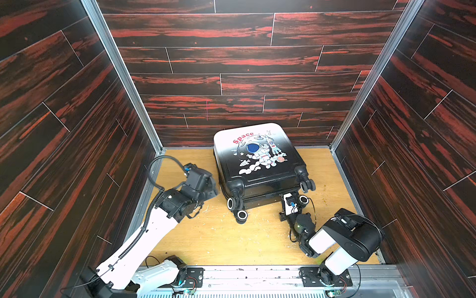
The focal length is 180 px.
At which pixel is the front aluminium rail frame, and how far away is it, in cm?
(219, 282), 74.7 cm
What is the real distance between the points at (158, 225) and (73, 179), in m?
0.414
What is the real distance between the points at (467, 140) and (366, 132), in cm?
42.5
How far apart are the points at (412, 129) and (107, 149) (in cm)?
121.8
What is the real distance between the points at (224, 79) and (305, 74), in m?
0.392
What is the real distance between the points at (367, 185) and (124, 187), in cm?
123.0
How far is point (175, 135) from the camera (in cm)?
117.0
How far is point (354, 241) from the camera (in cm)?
45.8
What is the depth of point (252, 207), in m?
0.952
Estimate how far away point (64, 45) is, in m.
0.588
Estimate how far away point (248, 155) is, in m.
0.876
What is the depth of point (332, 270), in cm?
62.7
